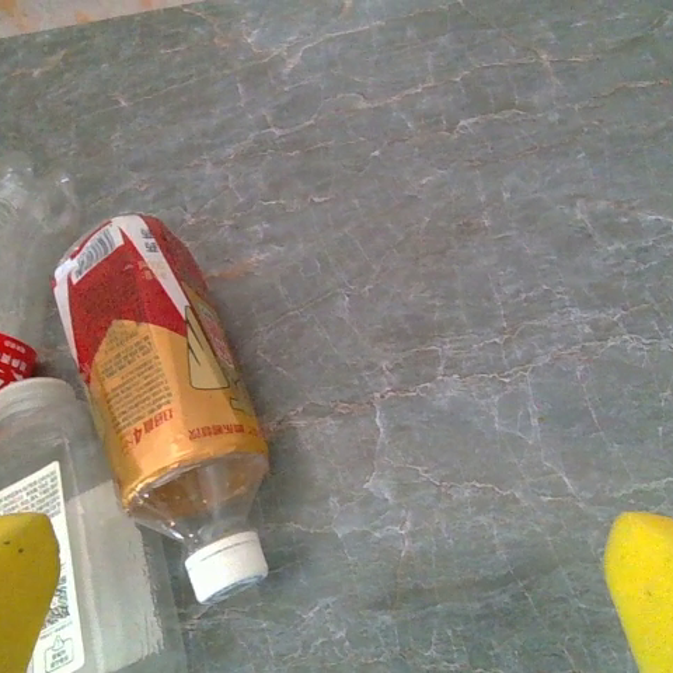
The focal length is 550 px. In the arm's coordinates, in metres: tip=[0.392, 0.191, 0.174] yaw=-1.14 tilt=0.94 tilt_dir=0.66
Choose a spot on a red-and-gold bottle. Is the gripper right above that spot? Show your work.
Red-and-gold bottle: pixel (163, 400)
Going straight down, the gripper lands at: (444, 570)
Gap right in the image ~ -0.101 m
Gap up in the image ~ 0.064 m
Image right, in the arm's axes = (cos(yaw), sin(yaw)) = (cos(-1.14), sin(-1.14)) = (0.418, -0.909)
Image up, in the arm's axes = (-sin(yaw), cos(yaw)) = (0.909, 0.418)
Move = gap right * image right + gap up * image up = -0.101 * (0.418, -0.909) + 0.064 * (0.909, 0.418) = (0.016, 0.119) m
Target = tip + move = (0.392, 0.191) + (0.016, 0.119) = (0.408, 0.310) m
Distance to move = sqrt(0.016**2 + 0.119**2) = 0.120 m
Lined up (within 0.02 m)? 0.120 >= 0.02, so no
